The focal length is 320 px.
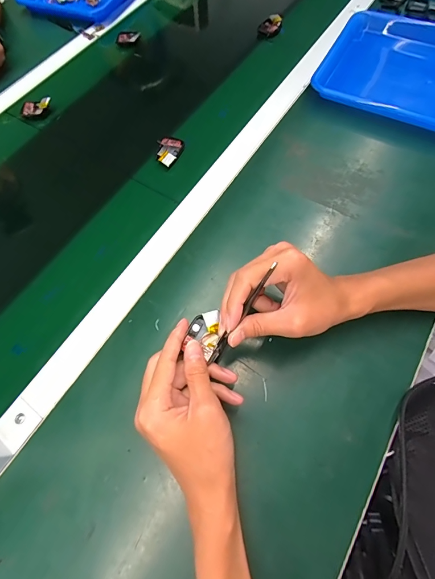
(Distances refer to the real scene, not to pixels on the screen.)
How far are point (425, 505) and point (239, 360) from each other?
0.227 meters

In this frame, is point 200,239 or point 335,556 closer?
point 335,556

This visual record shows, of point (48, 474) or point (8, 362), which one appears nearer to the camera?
point (48, 474)

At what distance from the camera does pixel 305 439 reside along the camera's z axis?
1.152ft

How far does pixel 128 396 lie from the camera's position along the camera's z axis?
14.09 inches

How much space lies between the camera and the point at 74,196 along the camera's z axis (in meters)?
1.247

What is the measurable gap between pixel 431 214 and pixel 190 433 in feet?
1.314

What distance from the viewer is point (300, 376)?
0.374m

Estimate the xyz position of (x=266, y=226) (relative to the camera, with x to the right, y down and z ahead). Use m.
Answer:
(0.064, -0.086, 0.435)

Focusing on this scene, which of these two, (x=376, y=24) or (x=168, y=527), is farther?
(x=376, y=24)

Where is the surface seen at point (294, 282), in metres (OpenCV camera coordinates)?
(0.067, -0.008, 0.294)

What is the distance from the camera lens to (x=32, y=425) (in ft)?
1.135

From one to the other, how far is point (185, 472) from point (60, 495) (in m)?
0.146

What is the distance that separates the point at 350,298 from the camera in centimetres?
32.4

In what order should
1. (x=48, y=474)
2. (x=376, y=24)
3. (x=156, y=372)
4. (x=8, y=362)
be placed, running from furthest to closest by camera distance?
(x=376, y=24), (x=8, y=362), (x=48, y=474), (x=156, y=372)

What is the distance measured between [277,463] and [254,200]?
30.9cm

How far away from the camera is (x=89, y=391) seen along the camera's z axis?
0.360 metres

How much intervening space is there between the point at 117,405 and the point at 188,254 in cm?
19.4

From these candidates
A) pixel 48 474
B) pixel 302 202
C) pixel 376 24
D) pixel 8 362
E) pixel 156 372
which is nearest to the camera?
pixel 156 372

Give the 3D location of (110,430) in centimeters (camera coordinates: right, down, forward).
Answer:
(-11.1, 14.4, 34.5)

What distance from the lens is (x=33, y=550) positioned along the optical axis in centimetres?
31.2

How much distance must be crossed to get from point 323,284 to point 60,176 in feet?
3.962

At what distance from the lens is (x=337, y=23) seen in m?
0.643
